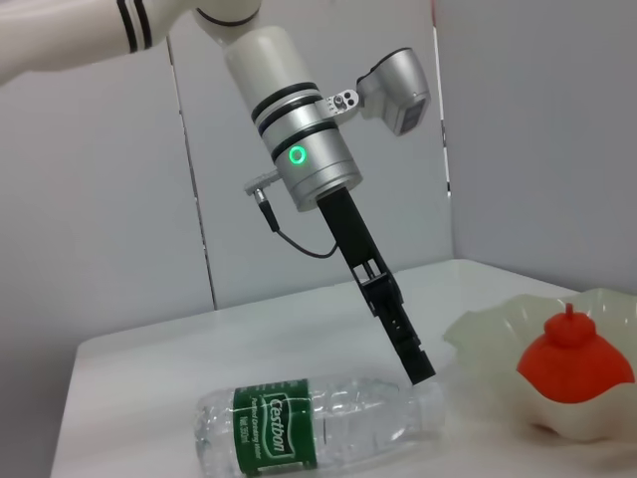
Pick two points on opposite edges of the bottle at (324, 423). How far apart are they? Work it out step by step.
True span ≈ 17.6 cm
Endpoints: (195, 434), (443, 413)
Span in pixels = sqrt((443 - 195)^2 + (434 - 413)^2) = 249 px
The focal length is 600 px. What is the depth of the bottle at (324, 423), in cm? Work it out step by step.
Depth = focal length * true span / span in pixels = 600 * 17.6 / 249 = 42.4 cm
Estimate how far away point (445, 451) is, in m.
0.429
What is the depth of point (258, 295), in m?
0.899
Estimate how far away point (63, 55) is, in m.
0.394
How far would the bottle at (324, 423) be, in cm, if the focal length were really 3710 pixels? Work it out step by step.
Depth = focal length * true span / span in pixels = 3710 * 17.6 / 249 = 262.2 cm
